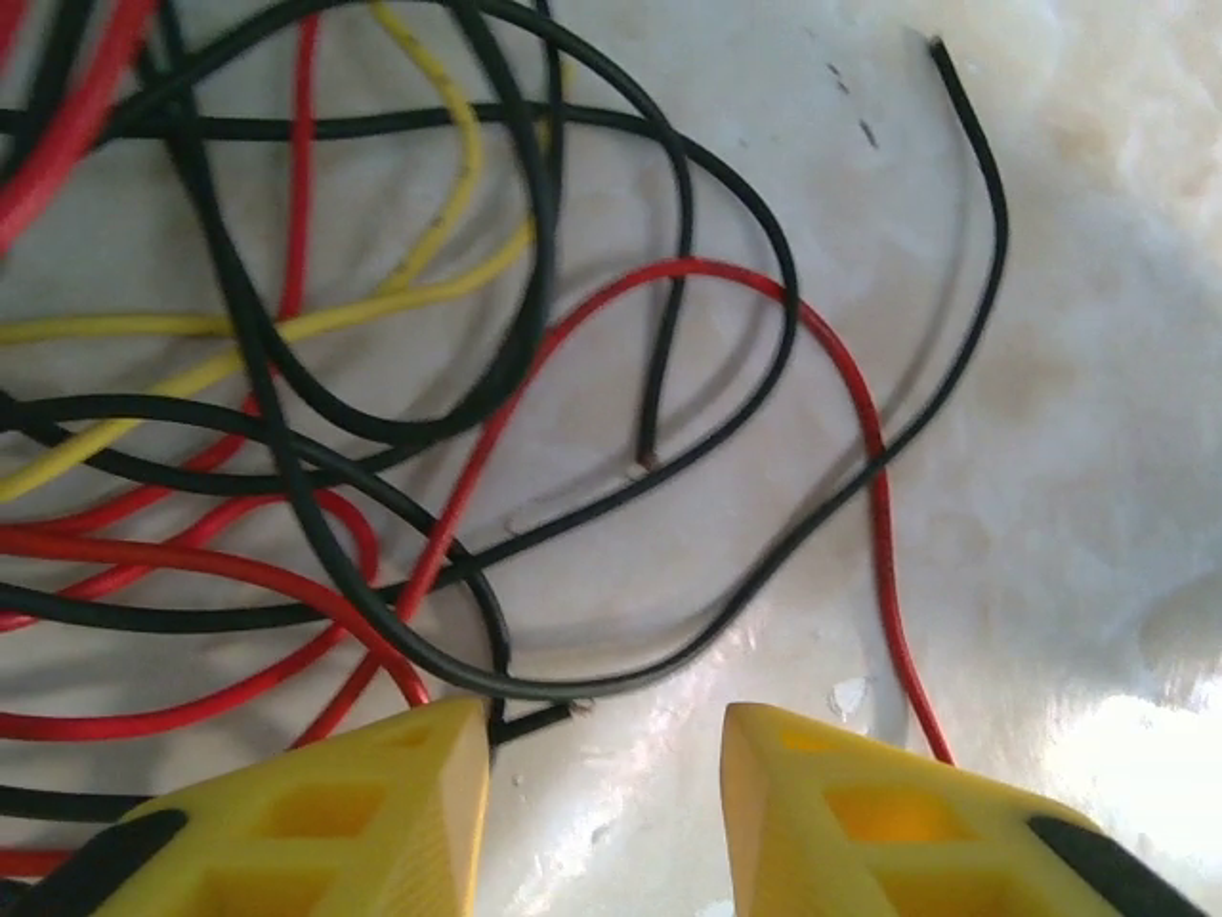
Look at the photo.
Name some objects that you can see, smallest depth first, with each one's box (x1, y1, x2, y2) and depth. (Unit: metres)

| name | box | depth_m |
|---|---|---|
| red wire | [0, 0, 158, 256] | 0.075 |
| black wire | [0, 107, 800, 585] | 0.097 |
| black wire | [0, 103, 789, 497] | 0.099 |
| black wire | [0, 785, 151, 823] | 0.102 |
| red wire | [0, 491, 380, 632] | 0.112 |
| red wire | [40, 15, 319, 535] | 0.113 |
| yellow wire | [0, 0, 533, 502] | 0.114 |
| black wire | [535, 0, 567, 222] | 0.134 |

